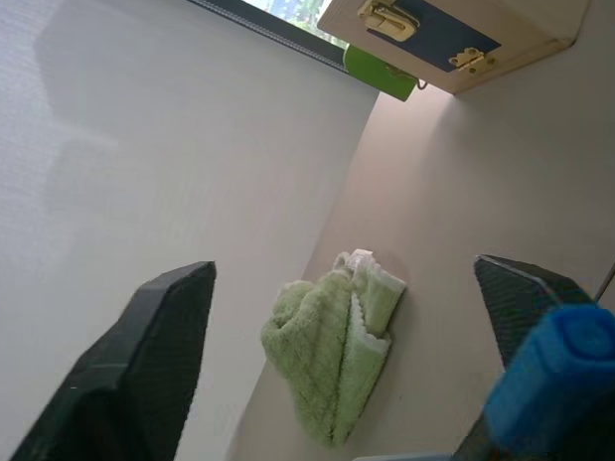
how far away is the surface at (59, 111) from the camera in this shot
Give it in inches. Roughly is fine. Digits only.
24
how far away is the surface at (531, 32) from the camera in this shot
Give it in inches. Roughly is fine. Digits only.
9
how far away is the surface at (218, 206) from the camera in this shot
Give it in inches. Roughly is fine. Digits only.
27
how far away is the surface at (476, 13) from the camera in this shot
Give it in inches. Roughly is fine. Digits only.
9
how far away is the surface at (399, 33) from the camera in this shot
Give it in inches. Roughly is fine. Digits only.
10
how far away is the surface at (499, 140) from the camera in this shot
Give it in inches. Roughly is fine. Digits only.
10
